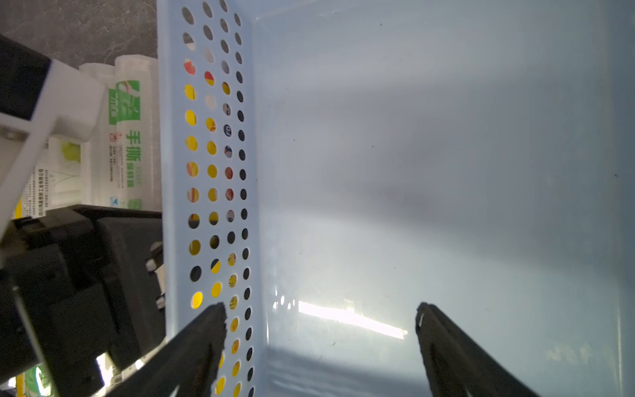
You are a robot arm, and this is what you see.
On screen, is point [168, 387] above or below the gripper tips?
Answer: below
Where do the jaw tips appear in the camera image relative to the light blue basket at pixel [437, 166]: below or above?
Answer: below
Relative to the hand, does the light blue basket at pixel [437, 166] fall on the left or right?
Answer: right
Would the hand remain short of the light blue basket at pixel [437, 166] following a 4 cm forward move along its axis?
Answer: yes
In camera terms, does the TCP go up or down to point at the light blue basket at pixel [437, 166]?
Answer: up
